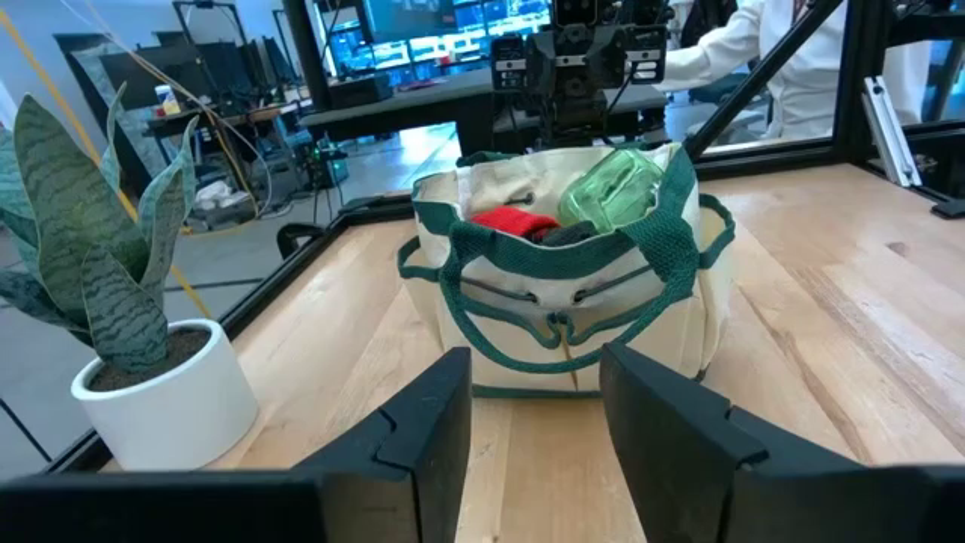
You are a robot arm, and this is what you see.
**Question:** Guess how far the green bottle at pixel x=608, y=198 is from the lens.
**Answer:** That's 11.6 inches.

**Question:** how much left or right till im lined up with the green bottle at pixel x=608, y=198
**Answer:** Looks like 2.5 inches to the right.

**Question:** Please tell me the depth of the gardening bag at pixel x=520, y=300 as seen from the camera.
**Answer:** 10.2 inches, roughly.

